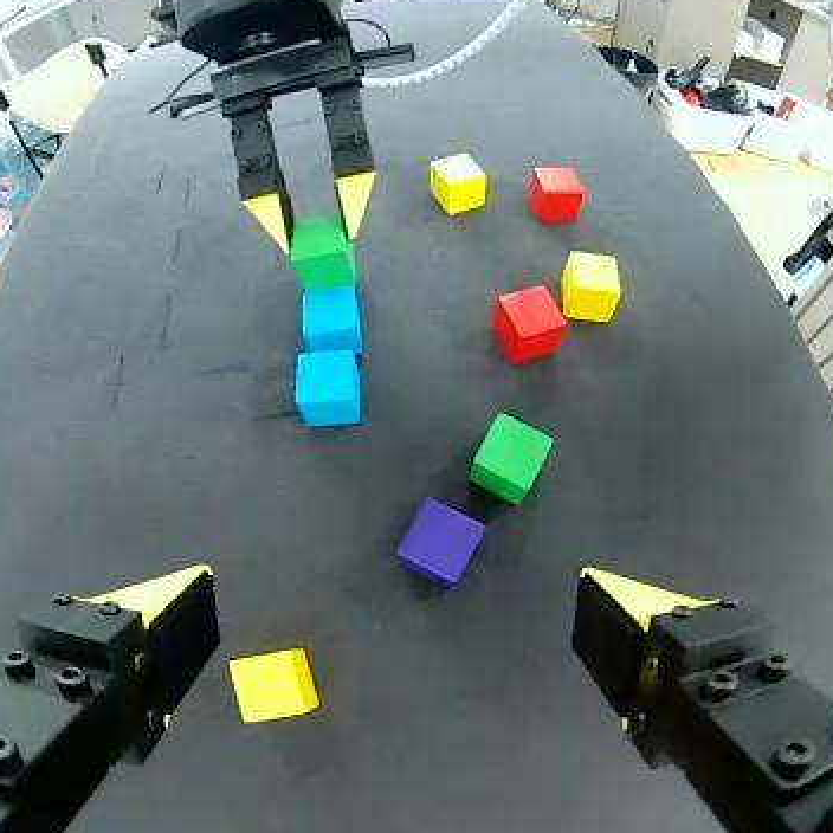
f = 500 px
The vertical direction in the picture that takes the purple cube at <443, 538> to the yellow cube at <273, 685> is down.
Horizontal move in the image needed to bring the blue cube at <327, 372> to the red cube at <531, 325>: right.
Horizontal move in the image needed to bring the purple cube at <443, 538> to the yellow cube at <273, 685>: left.
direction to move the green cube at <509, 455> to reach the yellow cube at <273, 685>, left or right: left
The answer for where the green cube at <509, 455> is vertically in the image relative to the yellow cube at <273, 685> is up.
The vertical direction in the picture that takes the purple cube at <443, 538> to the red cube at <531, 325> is up.
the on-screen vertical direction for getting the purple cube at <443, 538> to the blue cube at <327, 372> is up
